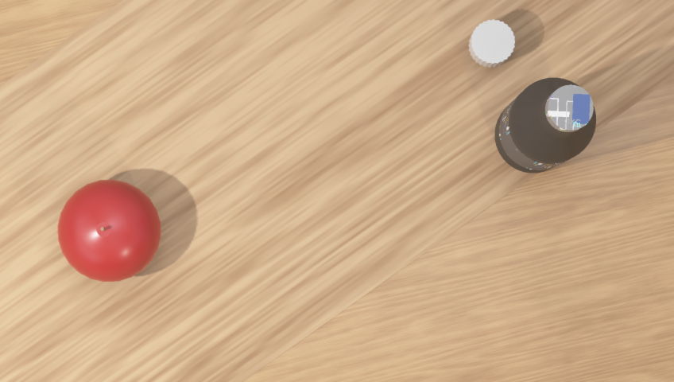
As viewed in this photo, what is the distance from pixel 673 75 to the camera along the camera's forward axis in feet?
4.855

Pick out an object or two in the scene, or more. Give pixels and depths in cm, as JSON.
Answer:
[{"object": "cap", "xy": [491, 43], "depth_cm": 145.4}]

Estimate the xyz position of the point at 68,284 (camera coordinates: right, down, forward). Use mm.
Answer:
(-208, 73, 1470)

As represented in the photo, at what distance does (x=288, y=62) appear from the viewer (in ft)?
4.852

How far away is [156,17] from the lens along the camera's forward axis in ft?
4.856

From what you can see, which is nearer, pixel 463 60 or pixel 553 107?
pixel 553 107

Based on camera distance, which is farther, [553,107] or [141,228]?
[141,228]

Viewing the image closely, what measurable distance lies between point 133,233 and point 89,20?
0.187 metres

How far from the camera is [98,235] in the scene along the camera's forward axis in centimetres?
140.0

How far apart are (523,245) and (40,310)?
37.9 cm

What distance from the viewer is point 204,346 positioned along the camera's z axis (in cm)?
146.8

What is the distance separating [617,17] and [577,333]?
0.816 feet

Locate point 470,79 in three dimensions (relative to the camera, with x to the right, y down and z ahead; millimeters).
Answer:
(104, -87, 1479)

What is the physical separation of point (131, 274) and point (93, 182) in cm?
7.6

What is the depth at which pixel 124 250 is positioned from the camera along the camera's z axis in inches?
55.29

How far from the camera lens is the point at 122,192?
4.638ft

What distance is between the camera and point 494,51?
57.22 inches
